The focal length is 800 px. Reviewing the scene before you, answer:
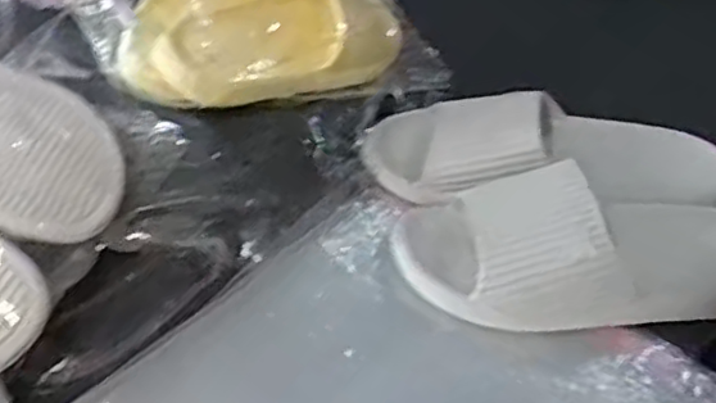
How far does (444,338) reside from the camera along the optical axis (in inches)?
22.14

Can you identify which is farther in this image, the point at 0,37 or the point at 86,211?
the point at 0,37

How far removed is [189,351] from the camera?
1.737ft

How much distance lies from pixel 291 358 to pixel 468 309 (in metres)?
0.13

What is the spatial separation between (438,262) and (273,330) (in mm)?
128

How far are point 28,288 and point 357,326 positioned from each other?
0.725 feet

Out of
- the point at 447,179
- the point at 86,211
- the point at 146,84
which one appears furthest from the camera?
the point at 447,179

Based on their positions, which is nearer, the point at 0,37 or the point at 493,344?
the point at 493,344

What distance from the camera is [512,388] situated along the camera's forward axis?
54.0 centimetres

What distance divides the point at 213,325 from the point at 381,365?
117mm

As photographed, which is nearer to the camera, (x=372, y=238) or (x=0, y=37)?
(x=372, y=238)

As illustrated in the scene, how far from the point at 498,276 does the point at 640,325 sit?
10.4 cm

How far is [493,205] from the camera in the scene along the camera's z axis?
0.60 meters

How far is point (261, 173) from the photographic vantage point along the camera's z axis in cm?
60.6

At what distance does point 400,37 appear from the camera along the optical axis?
723 mm

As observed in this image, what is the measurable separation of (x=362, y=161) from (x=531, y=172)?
0.439 feet

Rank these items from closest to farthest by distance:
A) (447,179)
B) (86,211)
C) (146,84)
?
1. (86,211)
2. (146,84)
3. (447,179)

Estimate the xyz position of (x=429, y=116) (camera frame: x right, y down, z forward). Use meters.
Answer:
(0.062, -0.075, 0.706)

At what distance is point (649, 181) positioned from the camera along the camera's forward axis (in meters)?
0.68

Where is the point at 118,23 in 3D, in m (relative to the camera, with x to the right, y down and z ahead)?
(-0.183, -0.136, 0.599)

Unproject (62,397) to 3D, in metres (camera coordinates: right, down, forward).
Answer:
(-0.194, 0.128, 0.519)

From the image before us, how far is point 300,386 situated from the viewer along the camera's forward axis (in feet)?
1.75

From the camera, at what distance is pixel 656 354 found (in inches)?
21.57
